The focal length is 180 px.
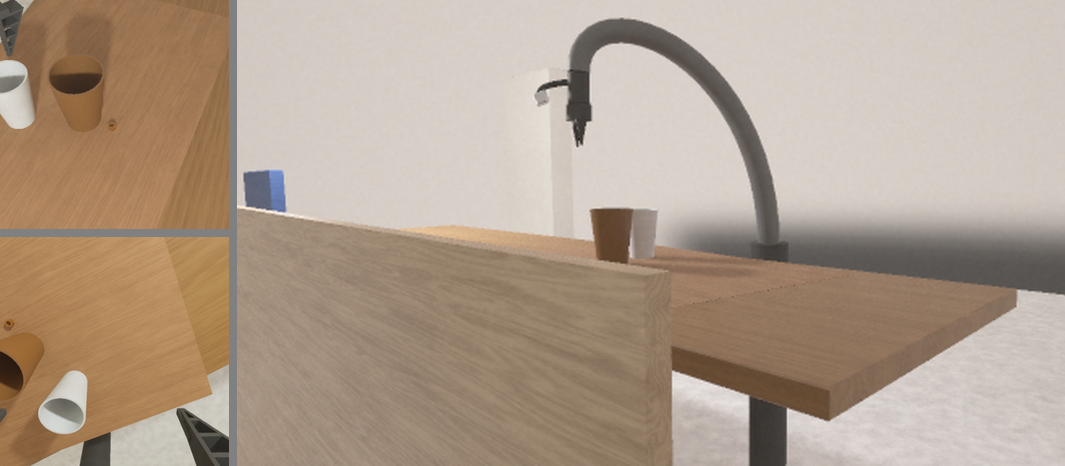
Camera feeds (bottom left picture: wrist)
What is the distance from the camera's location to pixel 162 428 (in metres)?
1.413

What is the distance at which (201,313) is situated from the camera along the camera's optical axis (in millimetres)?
336

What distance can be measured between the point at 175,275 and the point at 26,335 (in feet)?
0.921

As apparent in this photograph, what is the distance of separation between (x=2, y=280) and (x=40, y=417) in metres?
0.238

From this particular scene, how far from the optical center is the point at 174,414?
1.364 meters

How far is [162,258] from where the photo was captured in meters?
0.302

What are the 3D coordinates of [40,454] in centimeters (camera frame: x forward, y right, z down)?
(46.4, -18.6, 25.9)

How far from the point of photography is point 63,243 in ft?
0.965

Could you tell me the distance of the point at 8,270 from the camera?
30.8 centimetres

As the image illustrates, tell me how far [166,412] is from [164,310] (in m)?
1.191

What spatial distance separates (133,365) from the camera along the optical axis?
0.374 m

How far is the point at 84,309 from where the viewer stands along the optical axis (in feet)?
1.089

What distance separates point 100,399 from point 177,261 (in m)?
0.309

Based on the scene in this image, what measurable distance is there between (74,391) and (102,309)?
6.00 inches

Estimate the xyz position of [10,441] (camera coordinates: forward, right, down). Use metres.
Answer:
(0.447, -0.251, 0.216)

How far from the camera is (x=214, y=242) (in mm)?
294

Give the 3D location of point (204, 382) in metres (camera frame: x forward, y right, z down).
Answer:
(0.390, 0.194, 0.067)
